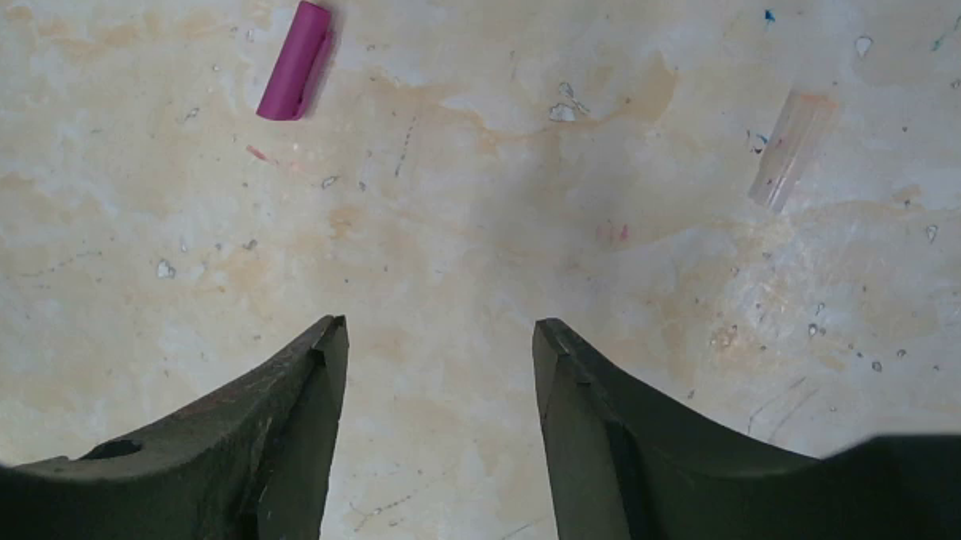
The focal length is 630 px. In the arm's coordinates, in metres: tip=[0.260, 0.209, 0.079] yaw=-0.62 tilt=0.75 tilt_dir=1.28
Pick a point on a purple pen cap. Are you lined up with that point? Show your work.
Purple pen cap: at (301, 64)
Where the gripper would land if lowered straight down: (500, 267)
Error right in the picture ~ -0.066 m
Error up in the picture ~ 0.067 m
Picture right, in the arm's axes = (cos(yaw), sin(yaw)) = (cos(-0.62), sin(-0.62)) = (0.814, -0.581)
Picture up, in the arm's axes = (-sin(yaw), cos(yaw)) = (0.581, 0.814)
Move = error right * picture right + error up * picture up = -0.066 * (0.814, -0.581) + 0.067 * (0.581, 0.814) = (-0.015, 0.093) m
Target = tip + move = (0.260, 0.209) + (-0.015, 0.093) = (0.245, 0.302) m
Distance to move = sqrt((-0.015)**2 + 0.093**2) = 0.094 m
Lined up (within 0.02 m)? 0.094 >= 0.02, so no
